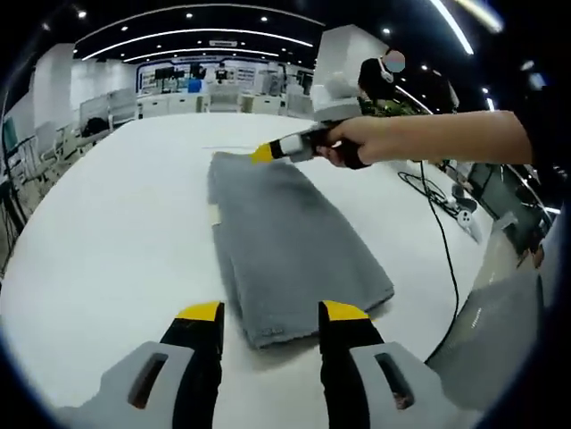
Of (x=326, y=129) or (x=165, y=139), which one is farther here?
(x=165, y=139)

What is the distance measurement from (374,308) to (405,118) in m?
0.23

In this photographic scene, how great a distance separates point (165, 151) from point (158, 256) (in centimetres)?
35.5

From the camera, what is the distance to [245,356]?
0.13 m

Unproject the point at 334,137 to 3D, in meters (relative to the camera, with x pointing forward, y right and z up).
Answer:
(0.243, 0.077, 0.113)

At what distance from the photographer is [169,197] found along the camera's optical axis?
0.28m

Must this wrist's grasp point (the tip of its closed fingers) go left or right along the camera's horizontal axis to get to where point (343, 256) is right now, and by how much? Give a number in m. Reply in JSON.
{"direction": "right", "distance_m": 0.078}

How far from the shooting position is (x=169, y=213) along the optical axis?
247 millimetres

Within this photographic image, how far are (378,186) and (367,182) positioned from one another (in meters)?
0.04

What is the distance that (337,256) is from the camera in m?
0.21

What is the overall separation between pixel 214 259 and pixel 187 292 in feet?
0.17

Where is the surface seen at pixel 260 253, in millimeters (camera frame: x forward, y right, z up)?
(199, -20, -38)

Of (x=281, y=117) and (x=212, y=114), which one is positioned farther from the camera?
(x=281, y=117)

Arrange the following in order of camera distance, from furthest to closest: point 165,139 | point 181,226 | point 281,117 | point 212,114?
point 281,117 → point 212,114 → point 165,139 → point 181,226

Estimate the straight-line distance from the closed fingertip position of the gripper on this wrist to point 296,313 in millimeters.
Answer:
46

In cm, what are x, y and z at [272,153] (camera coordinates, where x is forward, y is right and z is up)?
(29.0, -1.1, 10.3)

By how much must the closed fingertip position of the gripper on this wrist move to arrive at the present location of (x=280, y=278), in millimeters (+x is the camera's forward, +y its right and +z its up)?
(53, 4, -8)

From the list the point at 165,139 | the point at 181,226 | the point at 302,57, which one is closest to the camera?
the point at 181,226

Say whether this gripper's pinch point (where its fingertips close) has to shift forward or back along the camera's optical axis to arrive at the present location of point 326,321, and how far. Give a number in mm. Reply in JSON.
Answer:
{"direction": "back", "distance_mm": 37}

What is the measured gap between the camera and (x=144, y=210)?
240mm

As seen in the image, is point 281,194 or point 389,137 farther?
point 281,194

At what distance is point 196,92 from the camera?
8.141 feet

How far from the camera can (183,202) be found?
0.27m

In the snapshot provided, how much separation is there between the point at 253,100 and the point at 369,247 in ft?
8.74

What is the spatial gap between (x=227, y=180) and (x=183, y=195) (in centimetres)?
7.9

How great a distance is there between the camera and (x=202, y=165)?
0.38 meters

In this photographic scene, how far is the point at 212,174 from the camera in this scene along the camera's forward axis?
34.8cm
